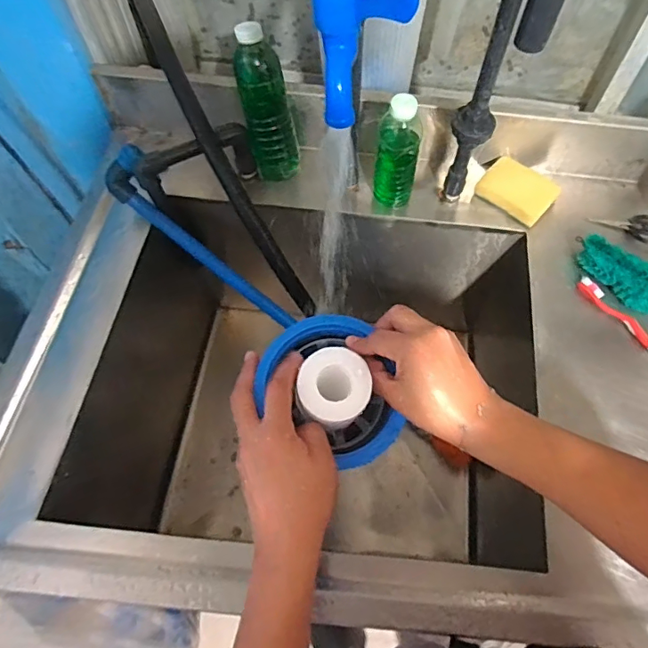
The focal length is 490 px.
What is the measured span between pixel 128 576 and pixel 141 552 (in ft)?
0.07

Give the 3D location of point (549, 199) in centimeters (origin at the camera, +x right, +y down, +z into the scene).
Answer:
(33.0, -18.2, 68.0)

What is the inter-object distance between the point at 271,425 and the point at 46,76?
68.6 centimetres

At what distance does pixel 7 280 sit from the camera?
842mm

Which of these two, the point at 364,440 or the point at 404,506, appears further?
the point at 404,506

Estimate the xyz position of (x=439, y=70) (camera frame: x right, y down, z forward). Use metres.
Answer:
(0.185, -0.404, 0.744)

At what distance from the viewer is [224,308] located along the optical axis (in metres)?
1.04

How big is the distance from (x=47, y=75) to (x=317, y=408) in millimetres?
689

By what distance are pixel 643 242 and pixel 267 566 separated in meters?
0.64

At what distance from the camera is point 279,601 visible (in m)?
0.35

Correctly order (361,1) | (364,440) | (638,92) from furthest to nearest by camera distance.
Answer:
1. (638,92)
2. (364,440)
3. (361,1)

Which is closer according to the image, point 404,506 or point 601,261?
point 601,261

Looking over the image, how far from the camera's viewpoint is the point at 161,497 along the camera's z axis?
0.86 metres

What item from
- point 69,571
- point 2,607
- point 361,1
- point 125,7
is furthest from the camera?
point 125,7

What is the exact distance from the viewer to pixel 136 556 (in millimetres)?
523

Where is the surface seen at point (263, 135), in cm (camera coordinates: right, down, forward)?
(-7.9, -25.7, 66.3)

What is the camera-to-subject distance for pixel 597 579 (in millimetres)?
496

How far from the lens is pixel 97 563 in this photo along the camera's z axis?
52.8cm

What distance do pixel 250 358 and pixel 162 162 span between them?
1.136 feet

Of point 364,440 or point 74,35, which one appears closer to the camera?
point 364,440

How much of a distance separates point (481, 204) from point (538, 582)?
1.575 ft

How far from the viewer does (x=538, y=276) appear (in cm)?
63.9

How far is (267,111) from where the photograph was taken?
2.075 feet
